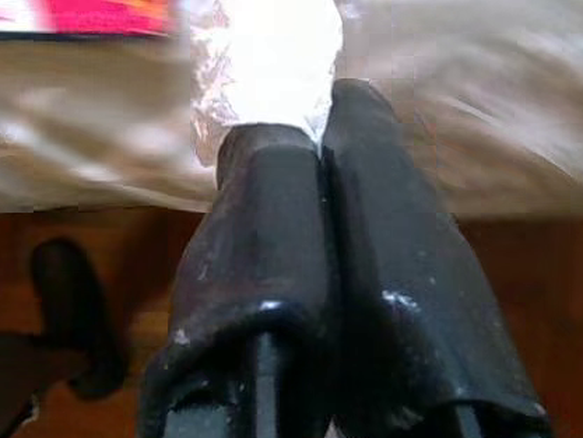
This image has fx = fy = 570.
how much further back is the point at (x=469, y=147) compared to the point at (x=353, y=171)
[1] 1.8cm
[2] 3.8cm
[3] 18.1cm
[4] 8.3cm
3
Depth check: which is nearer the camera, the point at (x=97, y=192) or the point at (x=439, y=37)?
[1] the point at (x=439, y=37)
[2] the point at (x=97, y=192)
1
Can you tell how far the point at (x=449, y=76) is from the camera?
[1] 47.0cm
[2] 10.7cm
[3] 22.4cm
3
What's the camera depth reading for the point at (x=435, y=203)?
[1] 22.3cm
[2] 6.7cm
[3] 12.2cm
2
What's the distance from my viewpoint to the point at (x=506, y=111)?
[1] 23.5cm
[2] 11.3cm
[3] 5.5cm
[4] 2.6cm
1
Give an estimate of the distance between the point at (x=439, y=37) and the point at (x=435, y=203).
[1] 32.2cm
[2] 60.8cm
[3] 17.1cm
3
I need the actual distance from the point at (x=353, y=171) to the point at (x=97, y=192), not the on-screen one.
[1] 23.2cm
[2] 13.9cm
1
